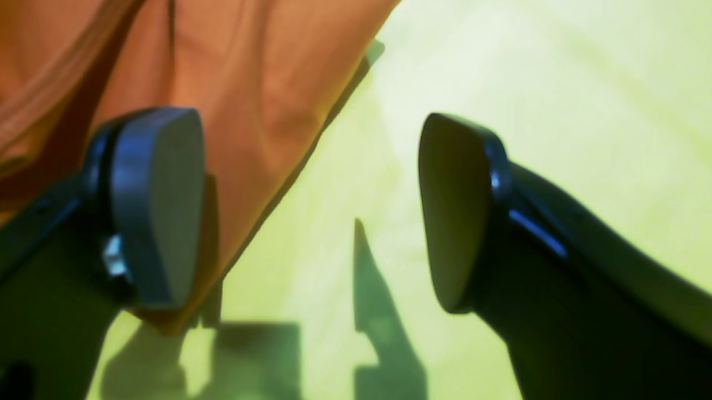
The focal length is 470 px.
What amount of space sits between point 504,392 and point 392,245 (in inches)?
3.37

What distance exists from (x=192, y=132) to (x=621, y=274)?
8.3cm

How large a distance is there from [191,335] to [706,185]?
0.903ft

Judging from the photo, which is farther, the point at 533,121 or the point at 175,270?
the point at 533,121

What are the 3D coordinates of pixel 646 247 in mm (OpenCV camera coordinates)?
(147, 23, 260)

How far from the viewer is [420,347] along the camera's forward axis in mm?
227

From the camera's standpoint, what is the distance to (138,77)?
6.17 inches

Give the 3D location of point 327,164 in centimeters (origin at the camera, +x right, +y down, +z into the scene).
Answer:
(-1.4, -1.7, 22.2)

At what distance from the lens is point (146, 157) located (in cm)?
7.8

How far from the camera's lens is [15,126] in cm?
13.5

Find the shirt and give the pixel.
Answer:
(95, 23)

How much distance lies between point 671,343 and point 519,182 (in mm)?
33

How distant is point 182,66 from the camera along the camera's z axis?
0.17 m

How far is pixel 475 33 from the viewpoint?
24.6 cm

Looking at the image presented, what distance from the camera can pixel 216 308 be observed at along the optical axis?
205 millimetres

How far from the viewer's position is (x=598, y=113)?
26.0 centimetres

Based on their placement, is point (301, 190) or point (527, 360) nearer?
point (527, 360)

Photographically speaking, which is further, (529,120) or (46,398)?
(529,120)
